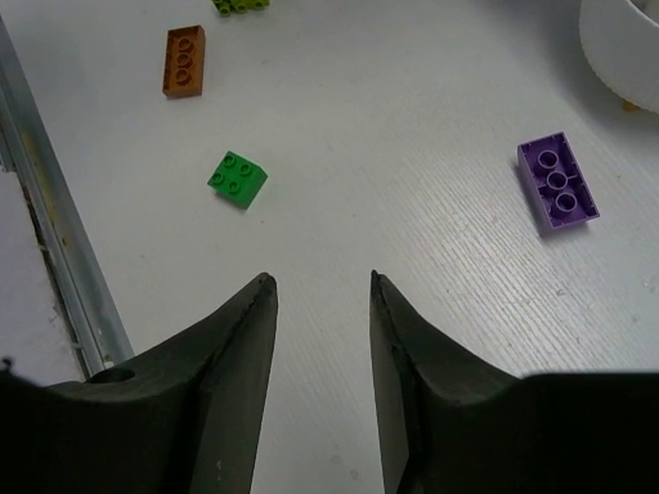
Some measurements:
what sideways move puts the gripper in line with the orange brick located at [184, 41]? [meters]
left 0.138 meters
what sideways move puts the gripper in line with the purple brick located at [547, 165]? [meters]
right 0.146 meters
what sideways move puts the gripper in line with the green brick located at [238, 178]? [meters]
left 0.075 meters
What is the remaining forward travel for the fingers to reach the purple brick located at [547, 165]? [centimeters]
17.4 centimeters
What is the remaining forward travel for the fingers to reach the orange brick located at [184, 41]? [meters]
0.330 meters
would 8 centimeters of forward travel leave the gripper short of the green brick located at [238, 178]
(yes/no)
yes
